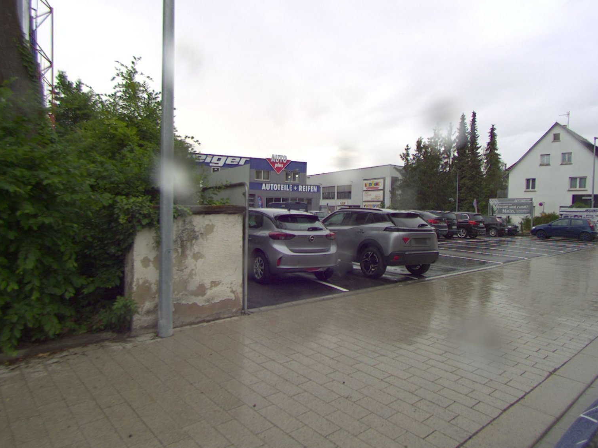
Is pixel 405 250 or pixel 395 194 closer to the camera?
pixel 405 250

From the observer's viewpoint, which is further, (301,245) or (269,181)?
(269,181)

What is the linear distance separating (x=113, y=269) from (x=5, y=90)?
2.03 metres

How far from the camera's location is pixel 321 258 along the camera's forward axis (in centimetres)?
763

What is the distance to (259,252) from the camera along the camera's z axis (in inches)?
301

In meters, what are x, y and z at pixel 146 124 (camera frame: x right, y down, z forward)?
(-2.68, -1.69, 6.78)

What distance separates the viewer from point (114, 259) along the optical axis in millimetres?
4493

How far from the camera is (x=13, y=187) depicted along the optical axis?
312 cm

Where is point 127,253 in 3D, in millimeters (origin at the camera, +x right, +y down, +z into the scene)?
(-1976, 324, 4434)

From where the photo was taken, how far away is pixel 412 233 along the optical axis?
8.69 m

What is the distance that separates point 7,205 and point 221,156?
171 ft

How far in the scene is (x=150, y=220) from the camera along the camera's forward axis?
4.35 metres

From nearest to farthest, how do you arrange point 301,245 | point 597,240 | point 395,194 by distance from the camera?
point 301,245, point 597,240, point 395,194

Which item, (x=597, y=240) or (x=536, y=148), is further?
(x=536, y=148)

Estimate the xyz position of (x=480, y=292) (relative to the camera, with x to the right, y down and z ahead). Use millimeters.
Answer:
(3497, 1272, 7859)

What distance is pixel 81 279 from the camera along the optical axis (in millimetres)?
4600

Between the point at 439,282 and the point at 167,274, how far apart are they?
6.33 m

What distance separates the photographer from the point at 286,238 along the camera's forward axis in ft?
24.2

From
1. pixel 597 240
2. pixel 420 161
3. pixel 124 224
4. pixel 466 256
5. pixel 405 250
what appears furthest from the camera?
pixel 420 161

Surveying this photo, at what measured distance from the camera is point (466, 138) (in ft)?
181

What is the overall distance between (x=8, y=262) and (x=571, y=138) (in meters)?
54.0

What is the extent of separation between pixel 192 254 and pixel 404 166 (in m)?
66.6

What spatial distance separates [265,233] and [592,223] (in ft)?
88.6
